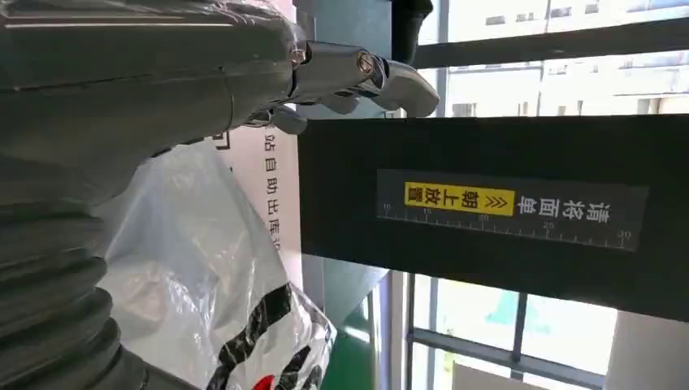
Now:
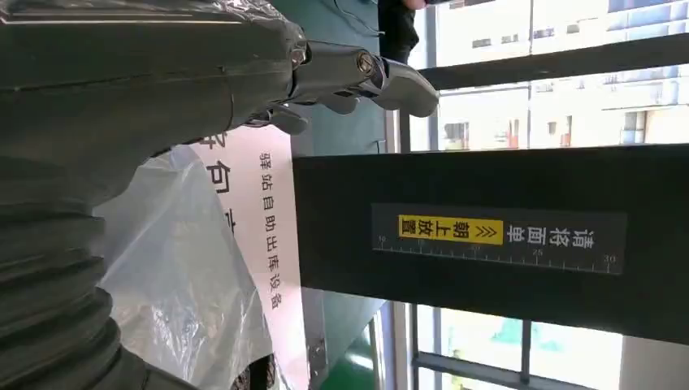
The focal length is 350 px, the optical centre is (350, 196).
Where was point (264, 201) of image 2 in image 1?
[266, 163]
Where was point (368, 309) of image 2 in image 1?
[368, 281]
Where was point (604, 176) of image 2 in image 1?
[626, 147]
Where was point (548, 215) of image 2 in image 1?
[560, 186]
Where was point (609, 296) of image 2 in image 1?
[620, 273]
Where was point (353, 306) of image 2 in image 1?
[353, 278]
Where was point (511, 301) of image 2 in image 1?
[518, 274]
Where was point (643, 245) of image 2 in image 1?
[662, 221]
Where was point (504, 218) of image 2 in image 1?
[516, 188]
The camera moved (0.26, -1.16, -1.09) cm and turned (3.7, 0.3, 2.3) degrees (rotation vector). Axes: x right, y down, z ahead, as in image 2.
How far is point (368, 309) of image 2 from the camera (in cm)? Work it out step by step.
In image 1: (368, 281)
Lens distortion: small
Corrected for the turn = (368, 281) rotated by (-3.7, -0.3, -2.3) degrees = (370, 305)
Shift in y = 305 - 309 = -4 px, too small to triangulate
Depth by eye ≈ 62.7 cm
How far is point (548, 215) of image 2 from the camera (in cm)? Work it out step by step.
In image 1: (560, 186)
Lens distortion: small
Corrected for the turn = (560, 186) rotated by (-3.7, -0.3, -2.3) degrees = (557, 200)
Shift in y = 200 - 215 = -15 px
Pixels from centre = 200 - 196 = 4 px
Depth = (focal length * move down - pixels from centre * move ahead) / shift = (350 * (-1.16) - 4 * (-1.09)) / (-15) = (-406 - (-4.36)) / (-15) = -401.64 / (-15) = 26.8 cm
